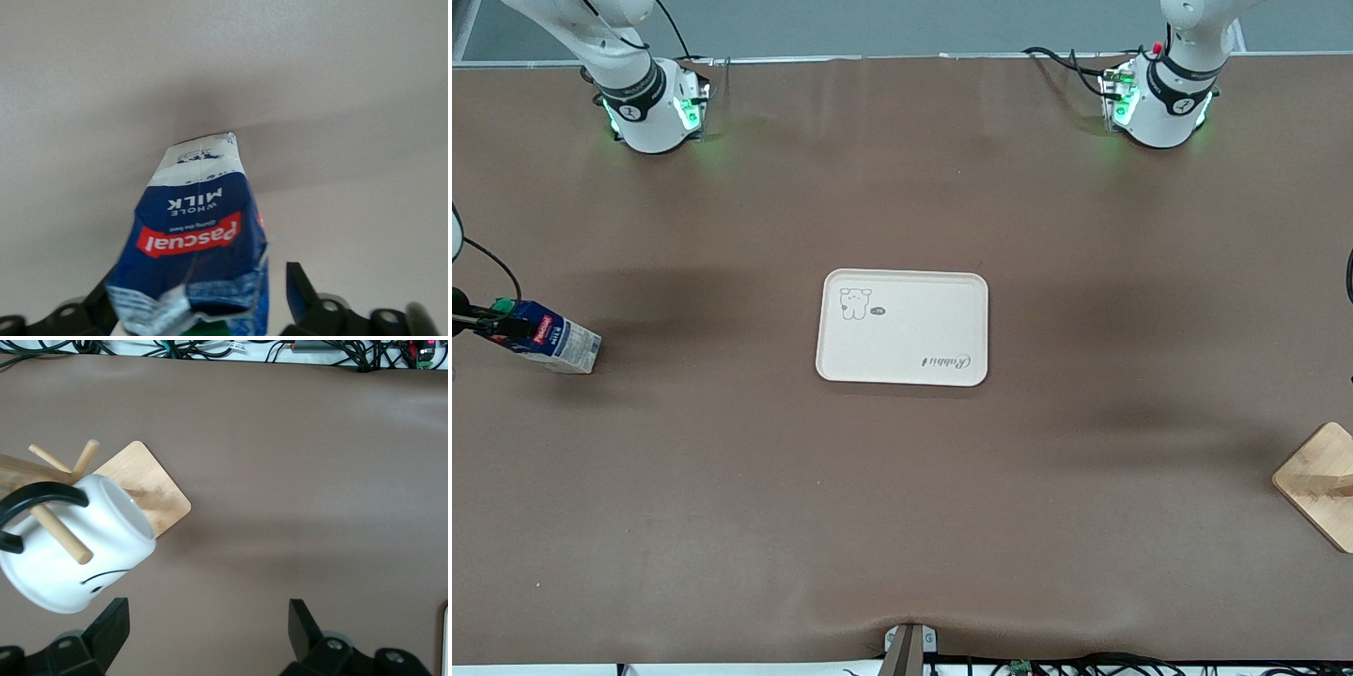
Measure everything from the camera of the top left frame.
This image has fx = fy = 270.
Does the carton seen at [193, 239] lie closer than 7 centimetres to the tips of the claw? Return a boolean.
True

